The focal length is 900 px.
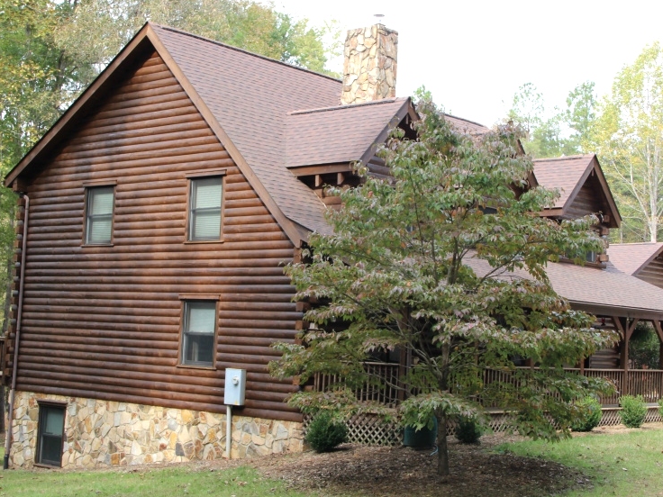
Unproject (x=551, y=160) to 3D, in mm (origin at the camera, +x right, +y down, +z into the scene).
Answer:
(6192, -2469, 25328)

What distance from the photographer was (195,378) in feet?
59.5

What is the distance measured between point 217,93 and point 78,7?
1764 cm

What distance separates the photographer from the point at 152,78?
19.8 meters

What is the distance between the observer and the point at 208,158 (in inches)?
729

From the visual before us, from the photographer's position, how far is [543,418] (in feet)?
42.0

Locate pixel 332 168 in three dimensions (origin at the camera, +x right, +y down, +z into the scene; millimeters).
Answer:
(26, -1550, 17520)

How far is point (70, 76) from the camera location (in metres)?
37.4

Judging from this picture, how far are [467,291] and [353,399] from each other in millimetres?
2293

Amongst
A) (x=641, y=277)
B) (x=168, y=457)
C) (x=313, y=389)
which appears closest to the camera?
(x=313, y=389)

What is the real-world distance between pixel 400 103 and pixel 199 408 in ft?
24.5

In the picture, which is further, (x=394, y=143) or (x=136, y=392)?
(x=136, y=392)

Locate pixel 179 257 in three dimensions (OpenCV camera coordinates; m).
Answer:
(-3.16, 0.18, 18.74)

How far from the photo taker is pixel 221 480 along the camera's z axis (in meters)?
14.4

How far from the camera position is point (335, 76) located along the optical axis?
4846 cm

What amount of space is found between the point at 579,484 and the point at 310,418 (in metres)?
5.13

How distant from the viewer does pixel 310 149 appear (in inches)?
730

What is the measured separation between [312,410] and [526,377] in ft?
10.5

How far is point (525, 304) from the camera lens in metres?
13.2

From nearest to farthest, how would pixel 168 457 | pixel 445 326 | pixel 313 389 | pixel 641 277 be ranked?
1. pixel 445 326
2. pixel 313 389
3. pixel 168 457
4. pixel 641 277

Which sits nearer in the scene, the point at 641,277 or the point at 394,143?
the point at 394,143

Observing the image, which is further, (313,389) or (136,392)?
(136,392)

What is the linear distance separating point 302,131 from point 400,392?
6.34m
